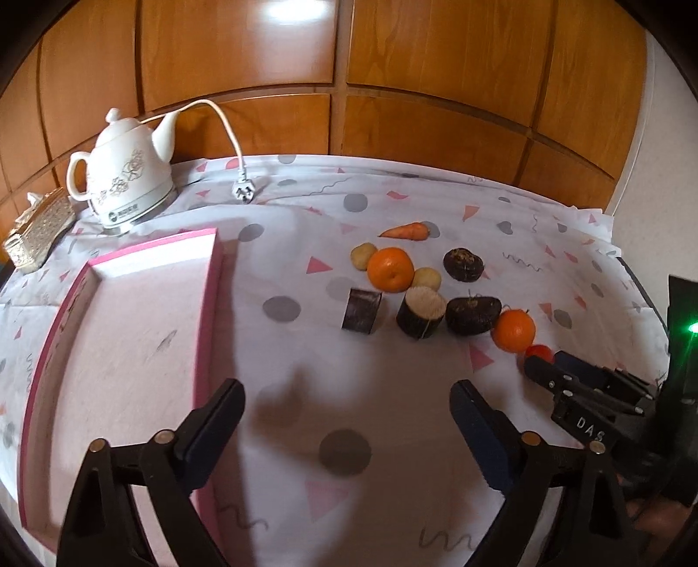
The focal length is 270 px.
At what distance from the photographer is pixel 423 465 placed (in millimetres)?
137

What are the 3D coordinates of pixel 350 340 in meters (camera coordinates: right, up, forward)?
(0.003, -0.027, 0.197)

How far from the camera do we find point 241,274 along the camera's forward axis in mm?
229

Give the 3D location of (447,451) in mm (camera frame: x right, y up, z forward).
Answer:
(64, -93, 143)

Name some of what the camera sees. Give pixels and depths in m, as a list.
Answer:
- pink tray (131,327): 0.181 m

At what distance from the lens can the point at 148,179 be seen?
0.922ft

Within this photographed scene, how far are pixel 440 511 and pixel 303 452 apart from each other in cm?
9.0

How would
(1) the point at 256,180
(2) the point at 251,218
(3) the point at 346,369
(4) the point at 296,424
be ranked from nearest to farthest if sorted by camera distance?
(4) the point at 296,424 → (3) the point at 346,369 → (2) the point at 251,218 → (1) the point at 256,180

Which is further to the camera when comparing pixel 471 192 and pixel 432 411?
pixel 471 192

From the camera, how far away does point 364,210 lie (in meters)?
0.32

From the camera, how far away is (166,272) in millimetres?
228

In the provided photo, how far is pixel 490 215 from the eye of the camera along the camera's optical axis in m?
0.34

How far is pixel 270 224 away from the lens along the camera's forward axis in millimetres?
281

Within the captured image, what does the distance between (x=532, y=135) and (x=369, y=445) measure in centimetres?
60.1

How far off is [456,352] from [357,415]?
96 mm

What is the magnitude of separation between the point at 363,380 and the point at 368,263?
0.10m

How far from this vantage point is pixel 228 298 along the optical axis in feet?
0.69

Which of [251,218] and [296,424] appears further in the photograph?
[251,218]
